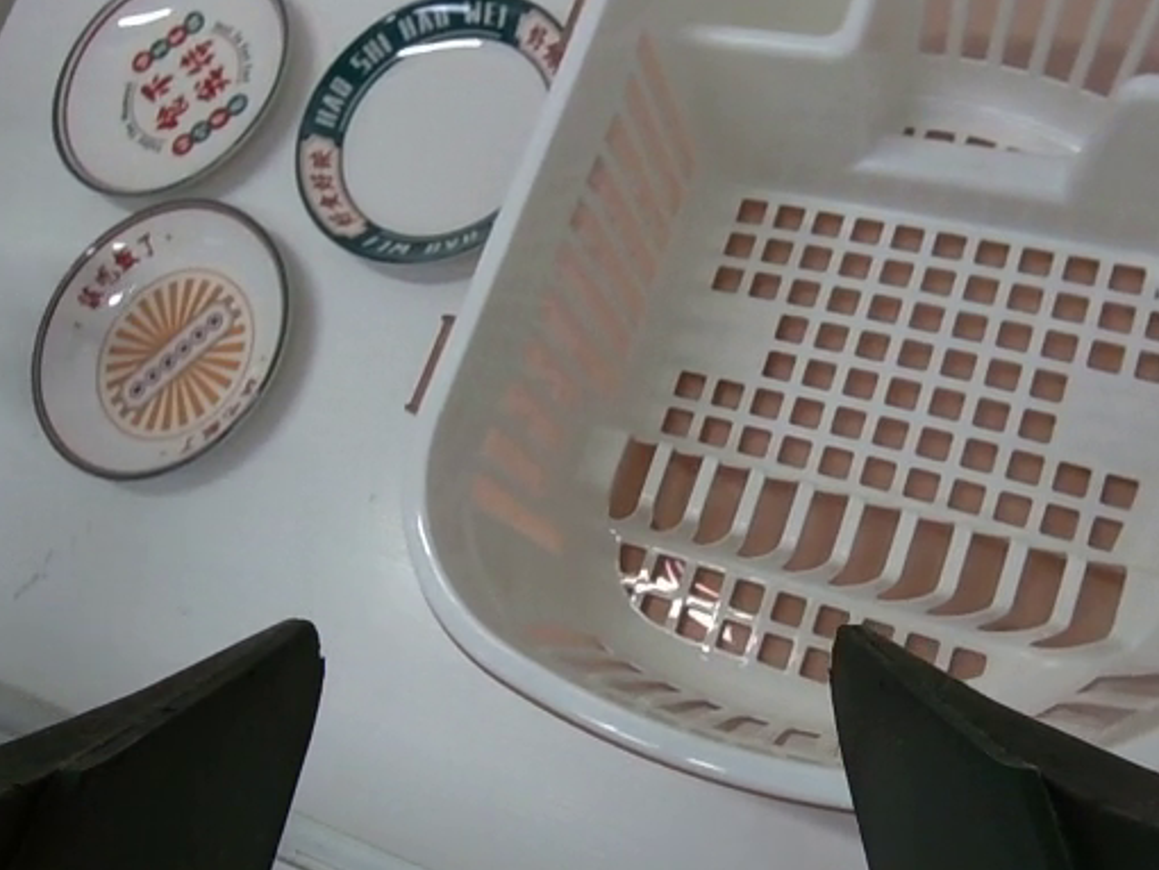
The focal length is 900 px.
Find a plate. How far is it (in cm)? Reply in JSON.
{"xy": [160, 341], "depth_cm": 60.0}
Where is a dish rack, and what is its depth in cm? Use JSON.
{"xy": [891, 305], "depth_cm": 47.0}
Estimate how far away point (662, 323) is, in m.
0.492
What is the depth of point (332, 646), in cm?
51.8
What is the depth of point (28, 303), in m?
0.645
